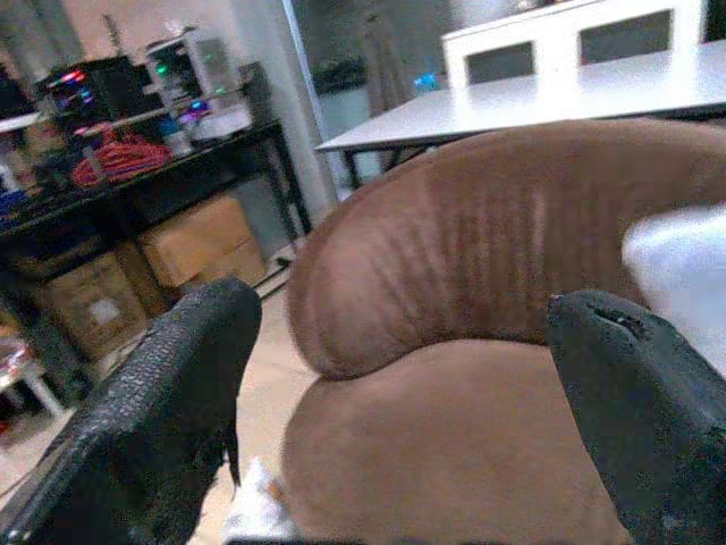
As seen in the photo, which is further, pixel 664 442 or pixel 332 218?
pixel 332 218

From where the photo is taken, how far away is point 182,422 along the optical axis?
6.6 centimetres

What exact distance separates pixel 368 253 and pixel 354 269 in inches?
1.55

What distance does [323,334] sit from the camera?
838mm

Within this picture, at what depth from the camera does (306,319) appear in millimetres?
837

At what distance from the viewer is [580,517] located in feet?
1.739

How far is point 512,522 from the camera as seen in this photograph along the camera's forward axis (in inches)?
21.35

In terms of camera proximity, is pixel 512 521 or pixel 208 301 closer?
pixel 208 301

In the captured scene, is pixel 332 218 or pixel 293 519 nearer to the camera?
pixel 293 519

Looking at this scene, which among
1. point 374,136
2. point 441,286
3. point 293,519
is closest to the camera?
point 293,519

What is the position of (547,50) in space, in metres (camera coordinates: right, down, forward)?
(0.522, -0.652, 1.336)

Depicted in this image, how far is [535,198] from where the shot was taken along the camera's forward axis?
0.779 metres

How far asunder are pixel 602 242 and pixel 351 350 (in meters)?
0.462

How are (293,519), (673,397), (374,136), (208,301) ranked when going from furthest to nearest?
(374,136) > (293,519) > (208,301) > (673,397)

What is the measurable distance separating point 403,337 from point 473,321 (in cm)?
13.8

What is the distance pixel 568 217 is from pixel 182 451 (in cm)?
77.3

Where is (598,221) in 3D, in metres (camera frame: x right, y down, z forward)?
(0.358, -0.081, 0.715)

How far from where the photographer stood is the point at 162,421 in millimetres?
62

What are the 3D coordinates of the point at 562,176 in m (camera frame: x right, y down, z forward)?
(0.319, -0.160, 0.757)

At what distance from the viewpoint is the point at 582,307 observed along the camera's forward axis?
87 mm

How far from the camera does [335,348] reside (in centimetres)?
85.0

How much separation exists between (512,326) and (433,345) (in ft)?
0.514

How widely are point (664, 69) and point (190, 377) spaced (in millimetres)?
1246
